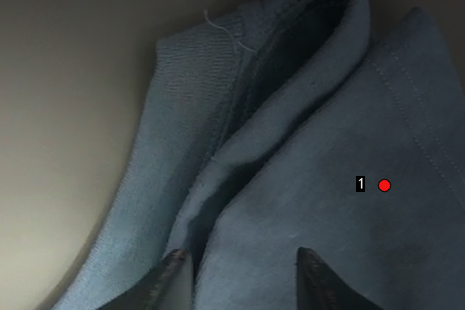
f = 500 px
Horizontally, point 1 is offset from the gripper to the right.
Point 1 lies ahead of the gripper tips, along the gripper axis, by 1.3 inches.
